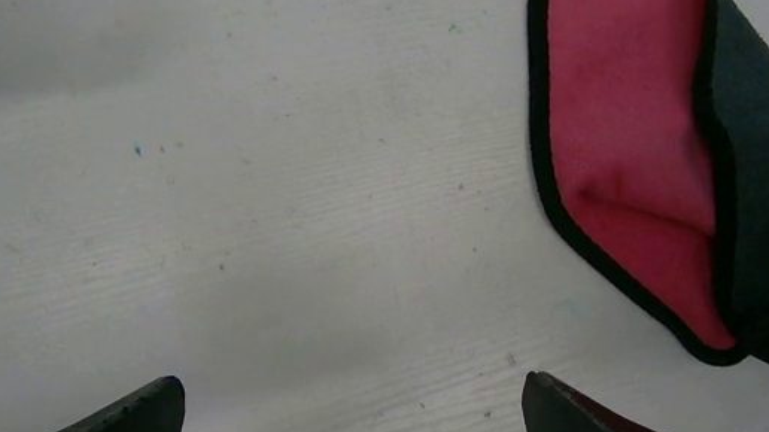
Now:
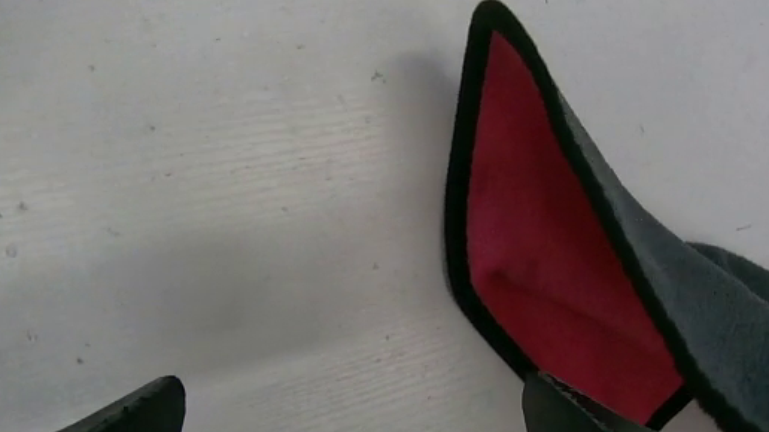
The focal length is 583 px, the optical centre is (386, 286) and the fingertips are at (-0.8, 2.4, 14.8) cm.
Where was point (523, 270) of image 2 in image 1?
[613, 182]
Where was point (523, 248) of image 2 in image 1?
[611, 157]
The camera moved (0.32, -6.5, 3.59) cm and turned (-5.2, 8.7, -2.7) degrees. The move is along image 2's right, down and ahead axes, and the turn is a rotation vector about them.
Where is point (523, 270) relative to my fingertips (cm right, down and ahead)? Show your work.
Same point in image 1: (613, 182)
Lens distortion: small
With the camera's turn undone = (613, 182) rotated by (5.2, -8.7, 2.7) degrees = (525, 141)
Parallax in y = 141 − 270 = -129 px
Pixels from centre = 141 − 286 = -145 px
Depth = (focal length × move down − pixels from centre × move ahead) ÷ parallax = (583 × (-6.5) − (-145) × 3.59) ÷ (-129) = (-3789.5 − (-520.55)) ÷ (-129) = -3268.95 ÷ (-129) = 25.3 cm
Right of the camera = (x − centre x) × depth ÷ focal length = (523 − 386) × 25.3 ÷ 583 = 5.9 cm
Down from the camera = (y − centre y) × depth ÷ focal length = (270 − 286) × 25.3 ÷ 583 = -0.7 cm
Offset = (right, down, depth) − fingertips = (5.9, -0.7, 25.3) − (-0.8, 2.4, 14.8) = (6.7, -3.1, 10.5) cm
Is that point where the fingertips would close? no
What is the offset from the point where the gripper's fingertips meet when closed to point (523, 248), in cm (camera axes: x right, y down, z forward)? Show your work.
Same point in image 1: (611, 157)
Lens distortion: small
With the camera's turn undone = (611, 157) rotated by (5.2, -8.7, 2.7) degrees = (525, 116)
Parallax in y = 116 − 248 = -132 px
Pixels from centre = 116 − 286 = -170 px
Depth = (focal length × move down − pixels from centre × move ahead) ÷ parallax = (583 × (-6.5) − (-170) × 3.59) ÷ (-132) = (-3789.5 − (-610.3)) ÷ (-132) = -3179.2 ÷ (-132) = 24.1 cm
Right of the camera = (x − centre x) × depth ÷ focal length = (523 − 386) × 24.1 ÷ 583 = 5.7 cm
Down from the camera = (y − centre y) × depth ÷ focal length = (248 − 286) × 24.1 ÷ 583 = -1.6 cm
Offset = (right, down, depth) − fingertips = (5.7, -1.6, 24.1) − (-0.8, 2.4, 14.8) = (6.5, -4.0, 9.3) cm
Is that point where the fingertips would close? no
